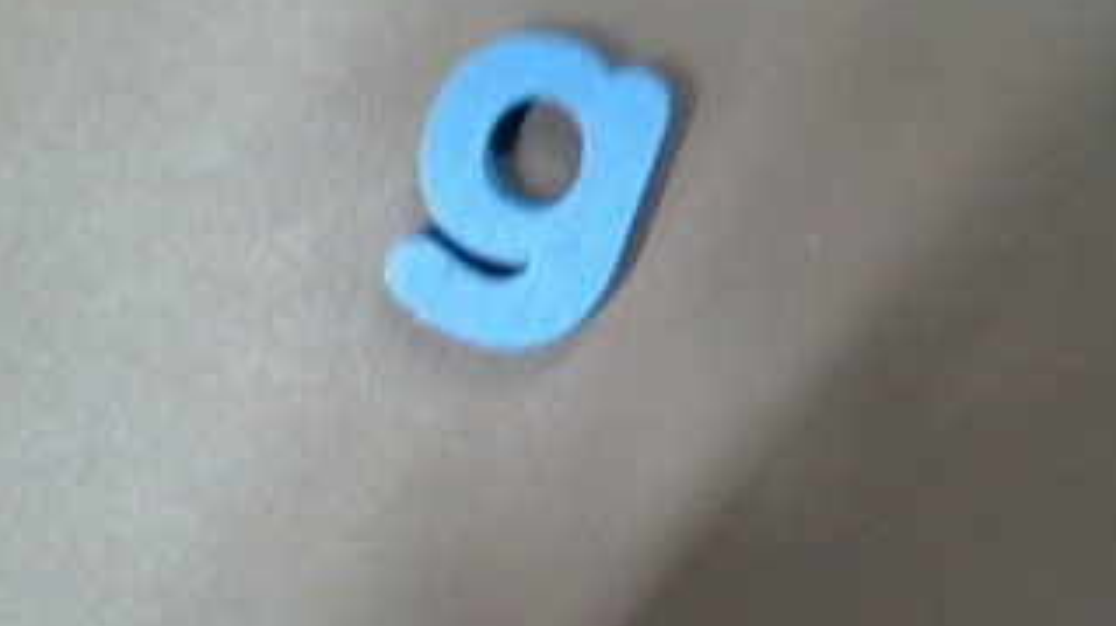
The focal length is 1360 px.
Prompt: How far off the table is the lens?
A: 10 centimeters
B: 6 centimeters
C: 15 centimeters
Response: C

